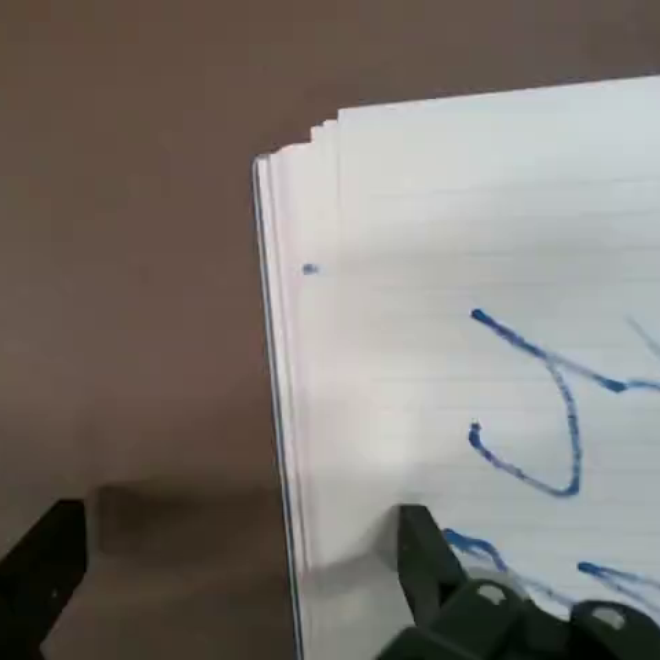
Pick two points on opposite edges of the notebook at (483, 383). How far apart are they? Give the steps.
Actual size ≈ 12.3 cm
Endpoints: (482, 94), (484, 567)
Size in the image = √((484 - 482)² + (567 - 94)²) = 473 px
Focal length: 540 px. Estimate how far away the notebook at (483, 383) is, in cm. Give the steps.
Depth = focal length · actual size / size in the image = 540 · 12.3 / 473 = 14.0 cm
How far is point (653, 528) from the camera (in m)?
0.135
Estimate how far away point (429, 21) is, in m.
0.143
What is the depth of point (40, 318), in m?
0.154
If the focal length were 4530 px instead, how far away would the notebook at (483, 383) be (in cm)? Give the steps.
Depth = focal length · actual size / size in the image = 4530 · 12.3 / 473 = 117.8 cm
